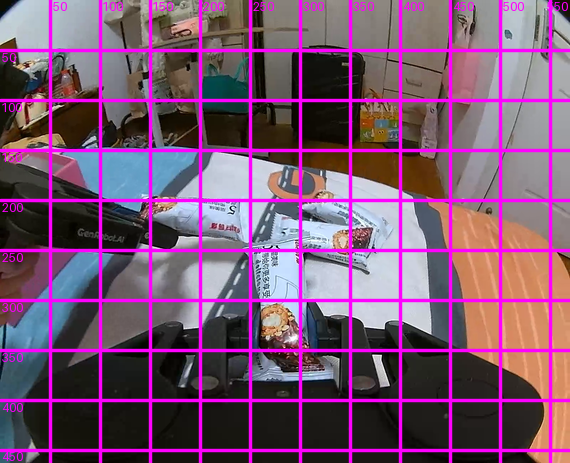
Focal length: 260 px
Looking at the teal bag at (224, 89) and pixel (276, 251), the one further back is the teal bag at (224, 89).
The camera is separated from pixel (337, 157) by 127.8 cm.
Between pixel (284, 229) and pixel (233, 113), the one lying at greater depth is pixel (233, 113).
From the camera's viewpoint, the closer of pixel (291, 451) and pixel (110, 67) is pixel (291, 451).
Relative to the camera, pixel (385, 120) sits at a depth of 131.0 cm.
